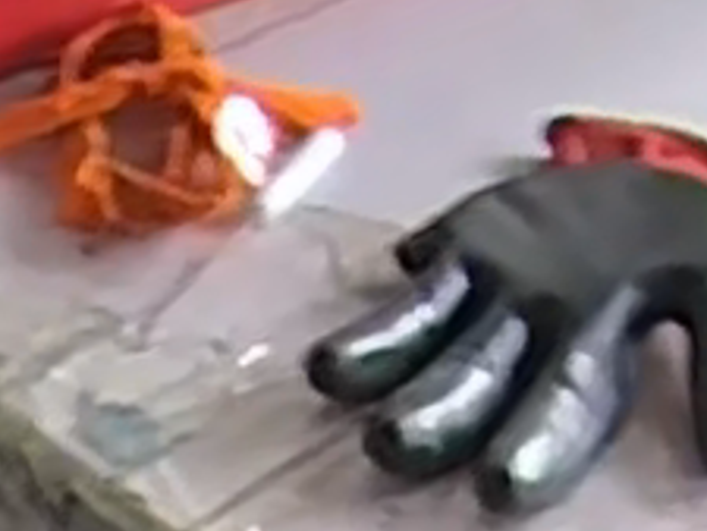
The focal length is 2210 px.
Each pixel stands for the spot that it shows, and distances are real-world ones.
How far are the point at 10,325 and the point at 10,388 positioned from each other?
26 millimetres

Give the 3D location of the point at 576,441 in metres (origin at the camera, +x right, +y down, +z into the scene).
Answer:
(0.062, 0.050, 0.640)

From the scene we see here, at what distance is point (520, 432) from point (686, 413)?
0.061 meters

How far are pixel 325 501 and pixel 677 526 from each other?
0.100m

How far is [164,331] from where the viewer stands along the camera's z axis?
26.40 inches

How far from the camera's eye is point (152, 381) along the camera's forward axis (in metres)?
0.646

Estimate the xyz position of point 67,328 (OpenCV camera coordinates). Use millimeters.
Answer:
(-85, 19, 657)

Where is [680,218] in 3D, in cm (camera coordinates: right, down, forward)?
(10.1, -1.5, 70.8)

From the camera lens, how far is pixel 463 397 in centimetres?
64.2

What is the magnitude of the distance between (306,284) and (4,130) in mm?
116

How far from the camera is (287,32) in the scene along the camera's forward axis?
0.843 metres

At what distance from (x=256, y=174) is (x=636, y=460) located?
6.27 inches

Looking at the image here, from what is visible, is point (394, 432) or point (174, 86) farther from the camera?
point (174, 86)

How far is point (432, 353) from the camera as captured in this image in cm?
65.6

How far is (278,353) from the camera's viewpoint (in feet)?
2.193

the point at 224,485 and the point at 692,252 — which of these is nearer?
the point at 224,485

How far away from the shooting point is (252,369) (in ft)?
2.158

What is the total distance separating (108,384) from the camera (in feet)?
2.110

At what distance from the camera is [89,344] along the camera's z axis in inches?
25.77

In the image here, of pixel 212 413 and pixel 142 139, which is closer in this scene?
pixel 212 413

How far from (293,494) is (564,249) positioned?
0.127m
